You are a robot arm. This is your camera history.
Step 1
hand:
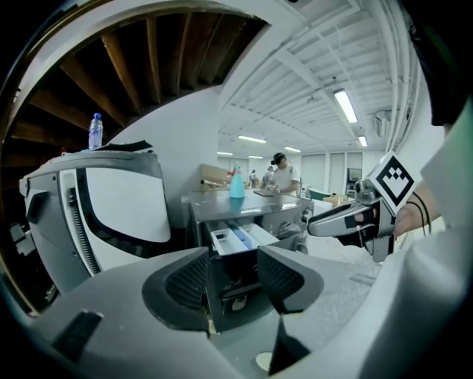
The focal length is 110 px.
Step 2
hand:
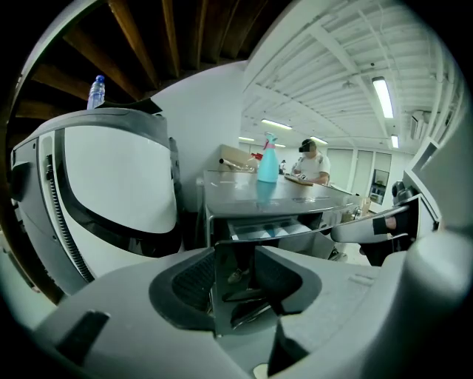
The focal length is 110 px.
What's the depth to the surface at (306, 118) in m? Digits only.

2.75

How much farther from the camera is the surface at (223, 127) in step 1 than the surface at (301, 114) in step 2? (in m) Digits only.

0.79

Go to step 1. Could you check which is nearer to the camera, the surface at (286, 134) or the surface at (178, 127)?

surface at (178, 127)

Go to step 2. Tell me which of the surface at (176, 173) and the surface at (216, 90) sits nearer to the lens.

surface at (176, 173)

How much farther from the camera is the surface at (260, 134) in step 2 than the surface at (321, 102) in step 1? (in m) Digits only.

3.03

